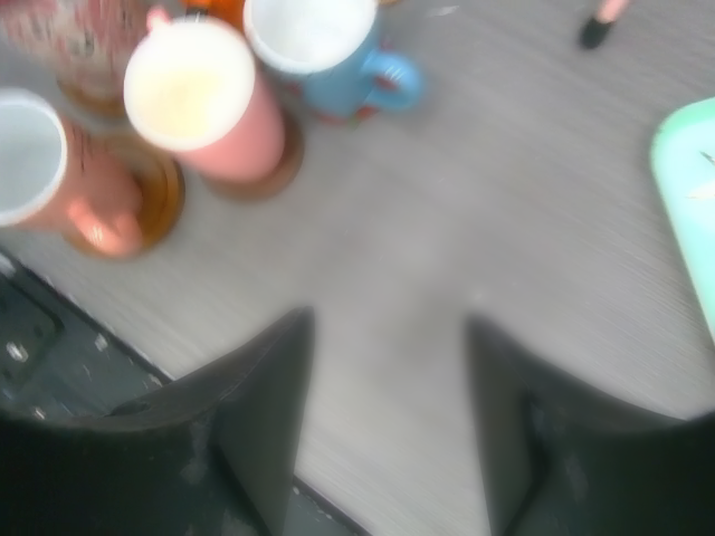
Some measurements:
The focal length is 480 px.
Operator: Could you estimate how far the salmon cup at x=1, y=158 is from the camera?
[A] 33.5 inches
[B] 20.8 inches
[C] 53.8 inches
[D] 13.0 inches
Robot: [D] 13.0 inches
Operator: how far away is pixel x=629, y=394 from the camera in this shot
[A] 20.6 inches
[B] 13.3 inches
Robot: [B] 13.3 inches
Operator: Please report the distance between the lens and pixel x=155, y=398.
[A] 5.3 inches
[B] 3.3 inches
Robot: [B] 3.3 inches
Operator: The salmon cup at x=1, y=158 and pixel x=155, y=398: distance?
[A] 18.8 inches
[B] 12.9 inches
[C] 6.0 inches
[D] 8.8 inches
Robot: [B] 12.9 inches
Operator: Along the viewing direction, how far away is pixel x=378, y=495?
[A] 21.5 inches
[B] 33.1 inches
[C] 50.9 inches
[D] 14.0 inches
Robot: [D] 14.0 inches
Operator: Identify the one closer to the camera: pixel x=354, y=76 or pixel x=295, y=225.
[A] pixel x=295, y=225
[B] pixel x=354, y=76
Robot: [B] pixel x=354, y=76
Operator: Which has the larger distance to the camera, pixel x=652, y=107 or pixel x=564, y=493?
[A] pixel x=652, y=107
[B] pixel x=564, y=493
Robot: [A] pixel x=652, y=107
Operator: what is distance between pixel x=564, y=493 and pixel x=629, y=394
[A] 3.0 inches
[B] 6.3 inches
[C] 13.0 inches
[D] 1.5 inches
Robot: [C] 13.0 inches
